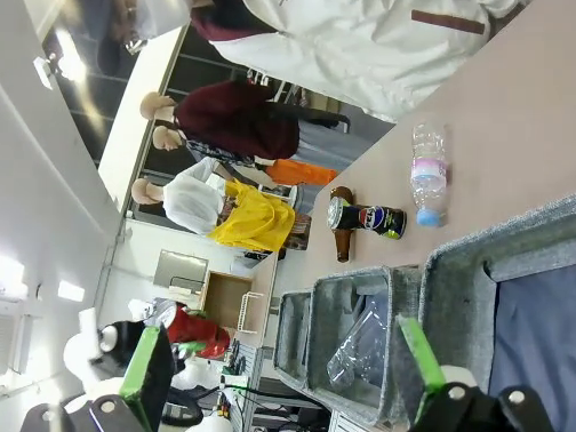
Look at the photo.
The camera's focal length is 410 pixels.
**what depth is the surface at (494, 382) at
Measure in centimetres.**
40 centimetres

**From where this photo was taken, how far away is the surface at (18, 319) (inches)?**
106 inches

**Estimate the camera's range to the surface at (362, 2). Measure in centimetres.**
63 centimetres

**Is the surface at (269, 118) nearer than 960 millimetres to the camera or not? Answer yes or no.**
No

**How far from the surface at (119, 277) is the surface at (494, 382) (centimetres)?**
542 centimetres

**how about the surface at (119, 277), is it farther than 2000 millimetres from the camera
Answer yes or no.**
Yes

